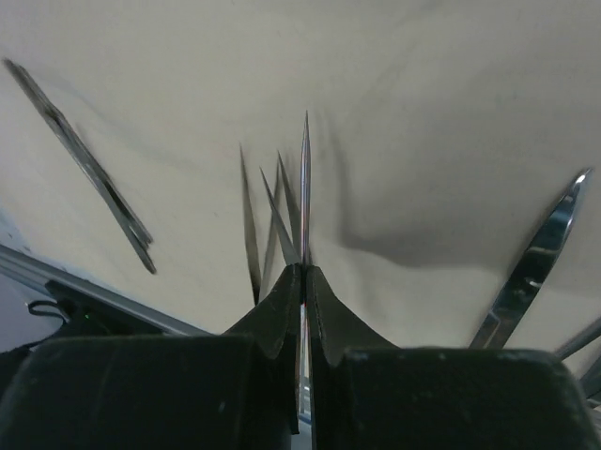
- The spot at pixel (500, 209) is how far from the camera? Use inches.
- Roughly 4.7 in from the viewpoint.
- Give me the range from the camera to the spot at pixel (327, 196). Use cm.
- Looks like 15.2 cm.
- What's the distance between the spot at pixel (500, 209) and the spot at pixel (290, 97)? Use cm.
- approx 8.1 cm
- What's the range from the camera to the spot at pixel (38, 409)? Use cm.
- Estimated at 3.0 cm.
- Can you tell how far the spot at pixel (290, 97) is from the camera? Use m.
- The depth is 0.131 m.
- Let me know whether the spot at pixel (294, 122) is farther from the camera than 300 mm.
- no
